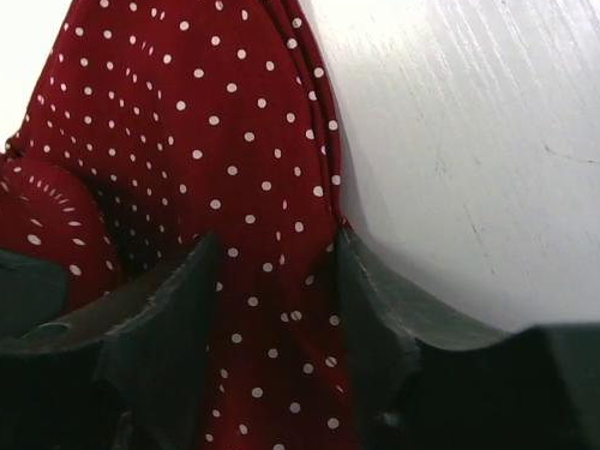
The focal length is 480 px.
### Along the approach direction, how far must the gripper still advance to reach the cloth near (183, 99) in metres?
0.029

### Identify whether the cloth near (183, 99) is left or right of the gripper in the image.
left

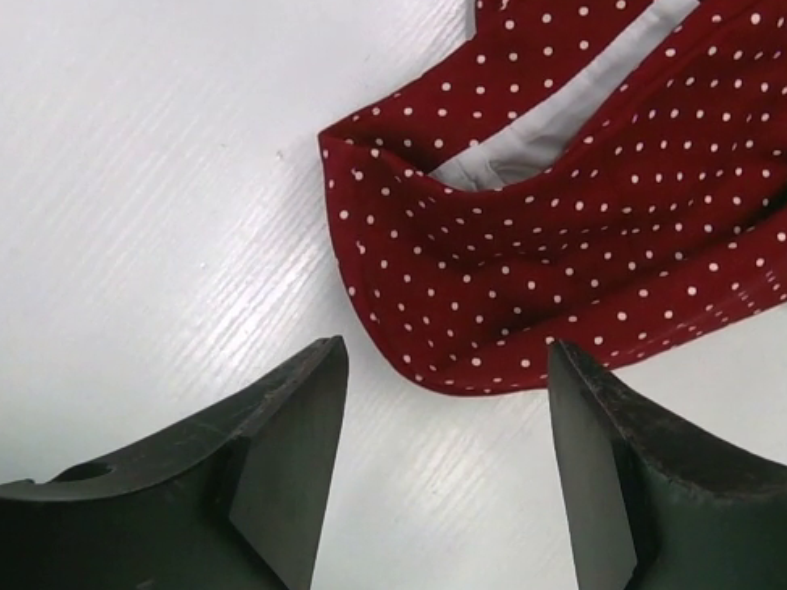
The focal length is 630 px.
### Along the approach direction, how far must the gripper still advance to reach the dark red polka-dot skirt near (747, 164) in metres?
0.113

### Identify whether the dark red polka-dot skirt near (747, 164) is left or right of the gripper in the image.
right

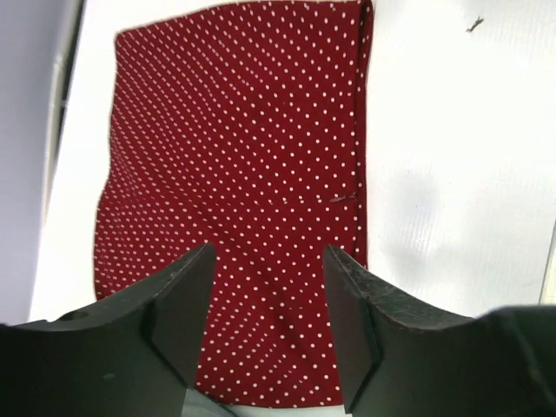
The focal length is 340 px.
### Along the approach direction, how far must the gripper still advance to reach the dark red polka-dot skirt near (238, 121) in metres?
0.228

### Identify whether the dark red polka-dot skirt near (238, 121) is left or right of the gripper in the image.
left

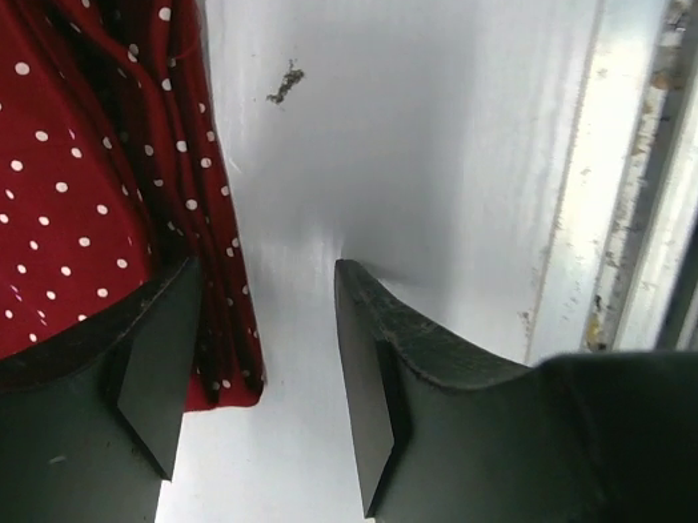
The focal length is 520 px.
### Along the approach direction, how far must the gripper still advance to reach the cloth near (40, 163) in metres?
0.016

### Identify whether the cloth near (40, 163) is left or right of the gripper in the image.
left

